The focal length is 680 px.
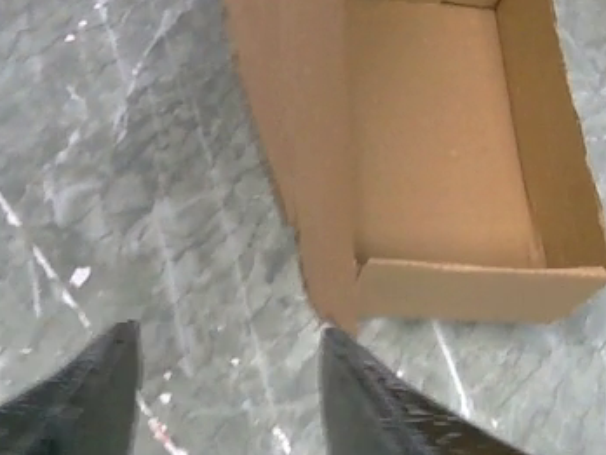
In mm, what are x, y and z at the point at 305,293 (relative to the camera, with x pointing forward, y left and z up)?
(287, -1, -28)

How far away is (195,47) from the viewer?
0.33 meters

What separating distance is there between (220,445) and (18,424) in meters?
0.17

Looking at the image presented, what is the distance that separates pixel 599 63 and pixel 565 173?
0.410 ft

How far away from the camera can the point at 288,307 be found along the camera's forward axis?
283 millimetres

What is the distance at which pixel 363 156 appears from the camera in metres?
0.32

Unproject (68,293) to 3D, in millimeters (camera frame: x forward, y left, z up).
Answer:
(263, 93, -26)

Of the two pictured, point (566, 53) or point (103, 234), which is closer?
point (103, 234)

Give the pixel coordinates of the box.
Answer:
[448, 98]

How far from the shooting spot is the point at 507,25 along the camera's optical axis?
36.2 centimetres

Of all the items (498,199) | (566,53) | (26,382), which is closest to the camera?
(26,382)

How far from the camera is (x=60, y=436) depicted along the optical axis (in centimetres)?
9.3

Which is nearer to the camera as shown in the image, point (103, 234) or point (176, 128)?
point (103, 234)

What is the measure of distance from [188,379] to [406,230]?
0.12 m

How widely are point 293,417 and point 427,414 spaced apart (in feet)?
0.54

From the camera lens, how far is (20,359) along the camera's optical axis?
24.7 cm

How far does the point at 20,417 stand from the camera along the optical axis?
0.10m

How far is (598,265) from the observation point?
0.853 feet
